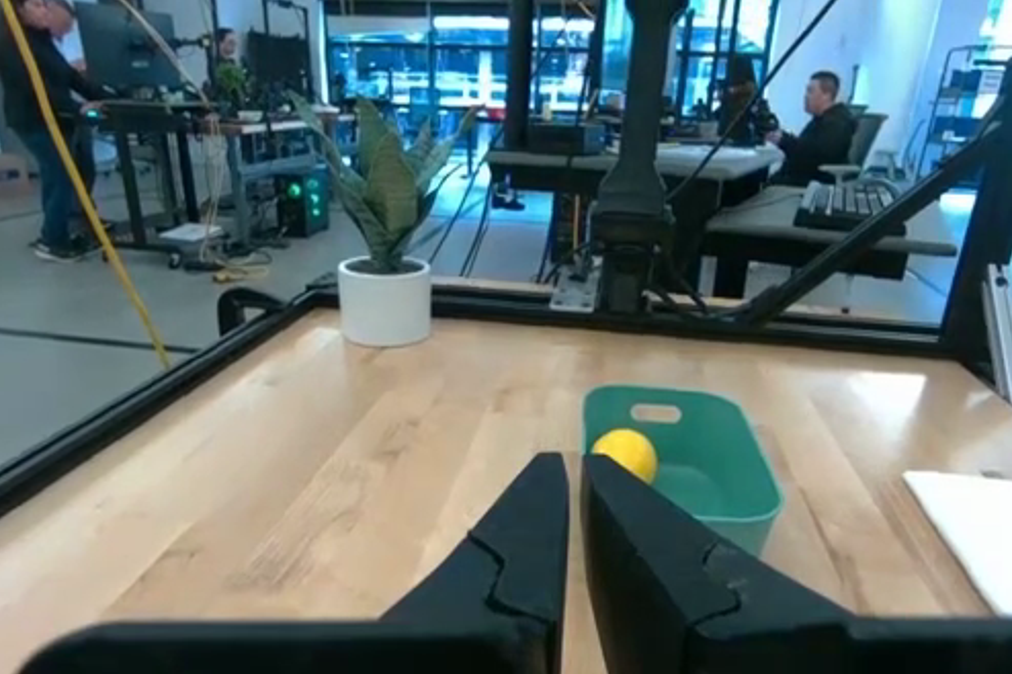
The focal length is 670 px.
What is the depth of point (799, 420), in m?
0.549
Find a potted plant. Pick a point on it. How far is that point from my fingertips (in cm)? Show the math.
Where the fingertips would meet: pixel (579, 488), depth ≈ 11.0 cm
Potted plant: pixel (386, 191), depth ≈ 62.6 cm
Forward = object depth - fingertip depth = 62.6 - 11.0 = 51.6 cm
Right of the fingertips ≈ -13.4 cm
Down from the fingertips ≈ -19.0 cm
Total distance = √(forward² + right² + down²) = √(51.6² + (-13.4)² + (-19.0)²) = 56.6 cm
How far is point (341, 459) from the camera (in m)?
0.466
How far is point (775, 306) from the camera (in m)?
0.720
